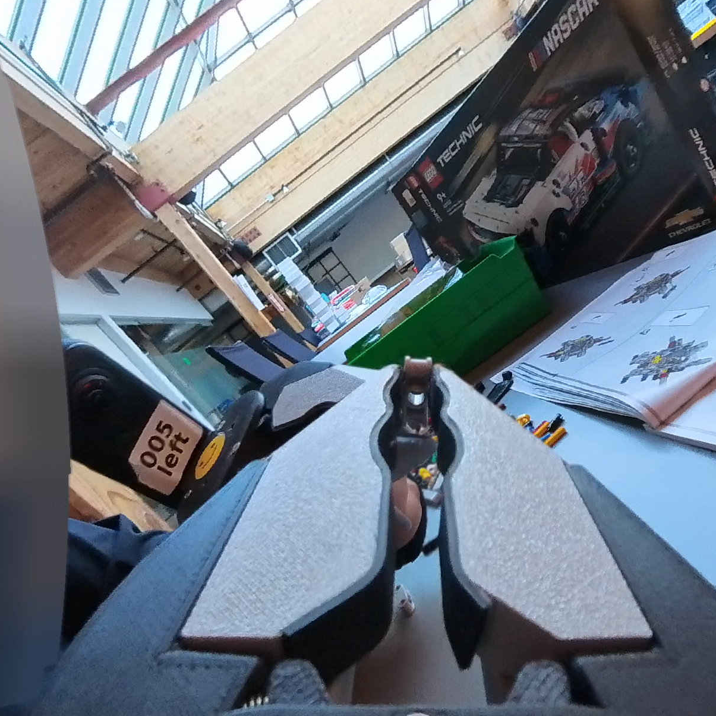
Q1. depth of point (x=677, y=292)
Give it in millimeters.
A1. 359 millimeters

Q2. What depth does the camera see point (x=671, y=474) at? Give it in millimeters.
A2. 213 millimeters

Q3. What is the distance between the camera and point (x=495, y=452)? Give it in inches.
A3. 4 inches

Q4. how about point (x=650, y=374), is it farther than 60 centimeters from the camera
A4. no

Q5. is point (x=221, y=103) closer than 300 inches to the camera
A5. yes

